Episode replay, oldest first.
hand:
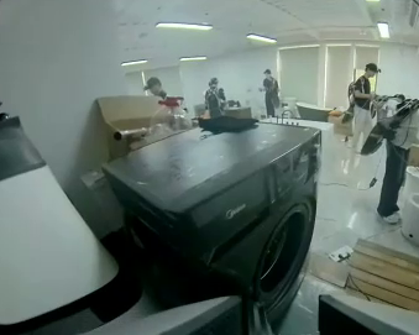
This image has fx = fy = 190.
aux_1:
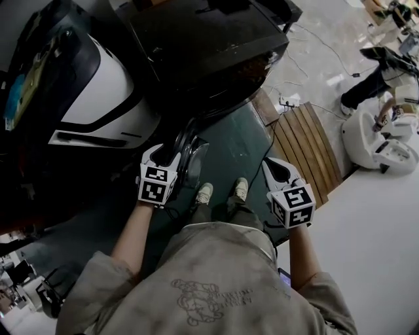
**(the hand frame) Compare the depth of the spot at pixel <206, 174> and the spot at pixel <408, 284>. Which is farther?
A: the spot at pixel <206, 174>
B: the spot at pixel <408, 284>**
B: the spot at pixel <408, 284>

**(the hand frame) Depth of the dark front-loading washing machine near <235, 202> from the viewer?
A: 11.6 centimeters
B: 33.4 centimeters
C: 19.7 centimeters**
B: 33.4 centimeters

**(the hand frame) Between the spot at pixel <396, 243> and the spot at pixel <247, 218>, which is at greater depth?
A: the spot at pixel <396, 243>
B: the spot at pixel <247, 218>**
A: the spot at pixel <396, 243>

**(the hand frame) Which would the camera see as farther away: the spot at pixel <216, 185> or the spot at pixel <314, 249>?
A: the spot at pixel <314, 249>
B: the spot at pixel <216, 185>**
A: the spot at pixel <314, 249>

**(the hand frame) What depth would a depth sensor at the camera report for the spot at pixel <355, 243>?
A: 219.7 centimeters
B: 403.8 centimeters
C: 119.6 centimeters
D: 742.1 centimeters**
C: 119.6 centimeters

